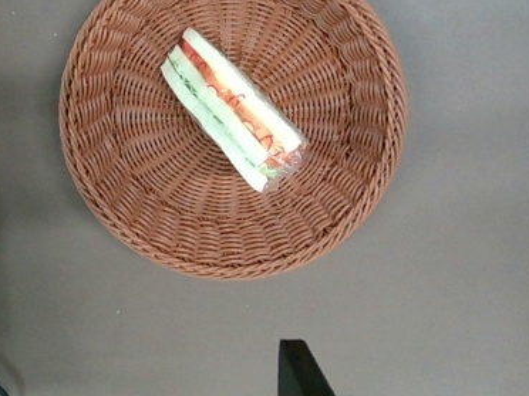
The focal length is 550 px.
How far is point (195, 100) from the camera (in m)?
0.449
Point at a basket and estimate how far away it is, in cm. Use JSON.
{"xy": [157, 163], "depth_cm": 52.3}
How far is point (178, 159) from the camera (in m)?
0.520
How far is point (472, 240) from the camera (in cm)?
54.9
